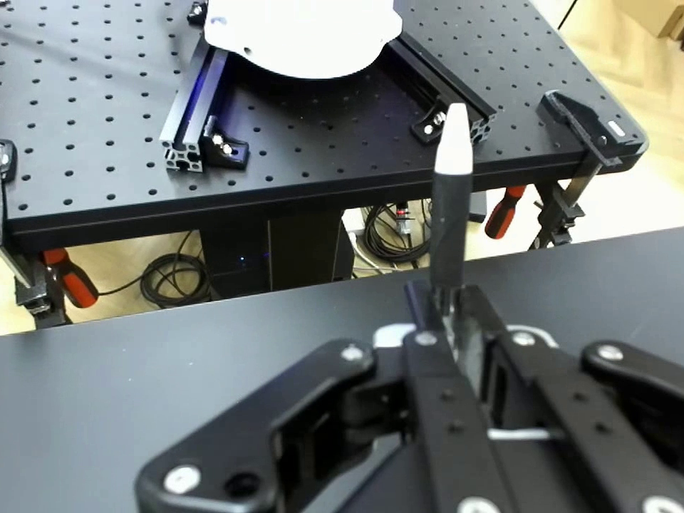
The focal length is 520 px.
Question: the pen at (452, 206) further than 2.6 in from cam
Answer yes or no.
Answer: yes

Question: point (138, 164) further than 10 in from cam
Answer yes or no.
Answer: yes

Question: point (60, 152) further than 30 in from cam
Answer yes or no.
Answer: no

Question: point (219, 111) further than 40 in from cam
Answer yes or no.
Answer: no

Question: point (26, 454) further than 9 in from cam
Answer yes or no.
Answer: yes

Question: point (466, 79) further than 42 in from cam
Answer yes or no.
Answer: no

